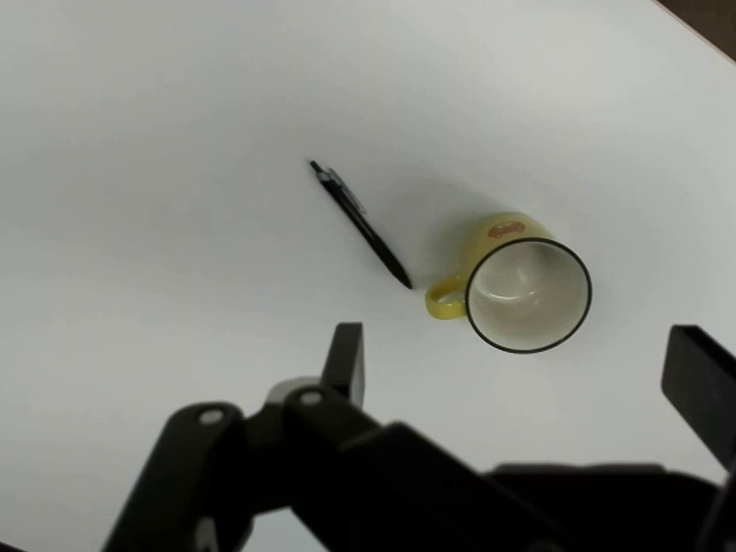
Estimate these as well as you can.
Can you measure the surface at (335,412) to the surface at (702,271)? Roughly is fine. ~50 cm
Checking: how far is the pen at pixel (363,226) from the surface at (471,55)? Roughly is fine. ~16 cm
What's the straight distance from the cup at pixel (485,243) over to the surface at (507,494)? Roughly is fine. ~37 cm
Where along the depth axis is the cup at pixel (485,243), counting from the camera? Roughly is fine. ~43 cm
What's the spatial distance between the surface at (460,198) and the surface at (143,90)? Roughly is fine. ~27 cm
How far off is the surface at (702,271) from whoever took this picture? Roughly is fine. ~49 cm
